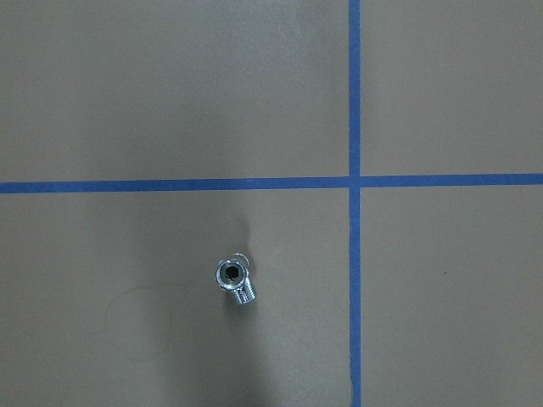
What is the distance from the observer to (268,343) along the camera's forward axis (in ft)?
1.189

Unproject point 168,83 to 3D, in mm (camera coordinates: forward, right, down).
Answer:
(352, -93, -107)

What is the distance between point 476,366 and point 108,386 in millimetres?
343

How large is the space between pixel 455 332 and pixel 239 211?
0.748ft

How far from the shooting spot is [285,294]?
36.0cm

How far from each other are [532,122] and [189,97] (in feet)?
1.015

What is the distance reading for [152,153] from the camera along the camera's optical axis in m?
0.355

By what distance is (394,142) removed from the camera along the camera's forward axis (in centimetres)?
35.3

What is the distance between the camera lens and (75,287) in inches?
14.20

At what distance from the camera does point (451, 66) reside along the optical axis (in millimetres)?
349

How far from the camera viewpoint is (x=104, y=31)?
0.350 meters

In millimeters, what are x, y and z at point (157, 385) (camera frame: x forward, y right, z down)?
(365, -107, 171)

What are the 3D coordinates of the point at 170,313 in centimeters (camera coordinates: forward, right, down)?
(36.1, -9.3, 10.3)

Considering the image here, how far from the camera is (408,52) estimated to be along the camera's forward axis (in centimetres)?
34.9

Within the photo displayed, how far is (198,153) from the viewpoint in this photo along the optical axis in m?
0.354

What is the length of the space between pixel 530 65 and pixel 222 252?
0.324 meters

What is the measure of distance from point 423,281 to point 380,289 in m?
0.040

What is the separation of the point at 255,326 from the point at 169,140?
18.8cm
